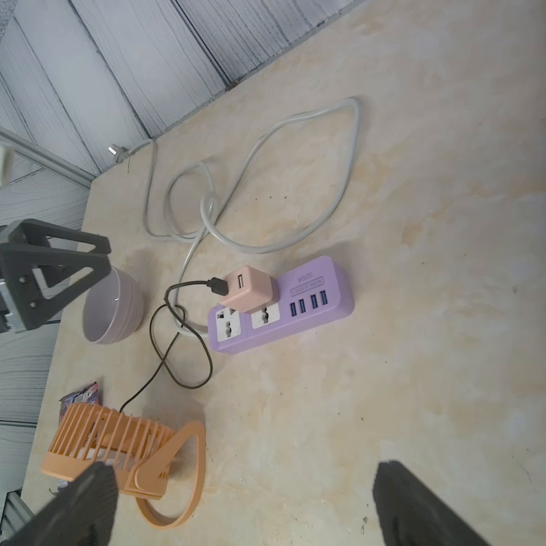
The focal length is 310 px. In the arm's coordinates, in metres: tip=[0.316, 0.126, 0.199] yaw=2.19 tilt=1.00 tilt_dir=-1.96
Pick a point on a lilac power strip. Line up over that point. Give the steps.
Lilac power strip: at (314, 302)
Where the gripper would land: (404, 425)
Gap right in the image ≈ -0.051 m
Gap up in the image ≈ 0.092 m
Image right, in the arm's axes = (cos(yaw), sin(yaw)) = (cos(2.19), sin(2.19)) = (-0.580, 0.814)
Image up, in the arm's axes = (-sin(yaw), cos(yaw)) = (-0.814, -0.580)
Move = gap right · image right + gap up · image up = -0.051 · (-0.580, 0.814) + 0.092 · (-0.814, -0.580) = (-0.045, -0.095) m
New position = tip + move = (0.316, 0.126) + (-0.045, -0.095) = (0.271, 0.031) m
Length of the move = √((-0.045)² + (-0.095)²) = 0.105 m
Lined up before moving (within 0.02 m)? 0.105 ≥ 0.02, so no
